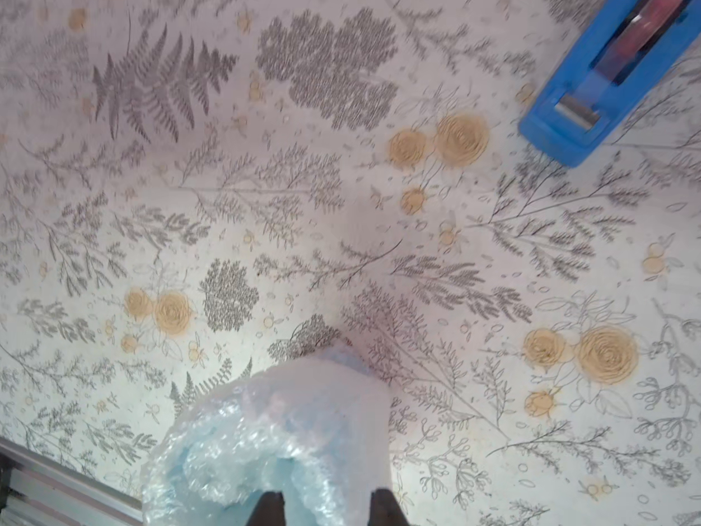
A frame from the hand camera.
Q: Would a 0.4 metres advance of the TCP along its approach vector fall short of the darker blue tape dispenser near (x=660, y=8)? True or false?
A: false
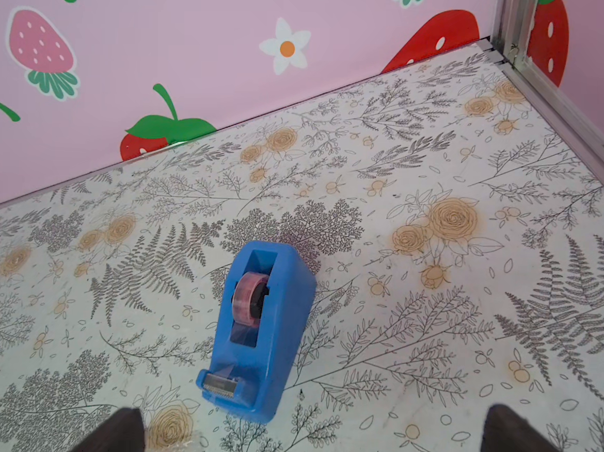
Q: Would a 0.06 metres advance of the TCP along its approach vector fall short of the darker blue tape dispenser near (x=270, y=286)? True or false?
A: true
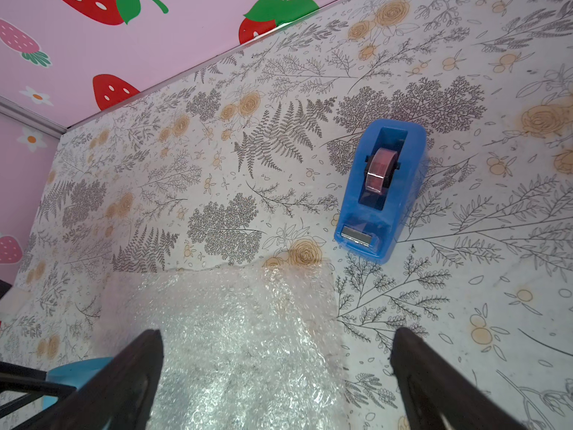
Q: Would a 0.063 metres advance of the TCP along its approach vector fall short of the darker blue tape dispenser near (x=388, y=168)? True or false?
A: true
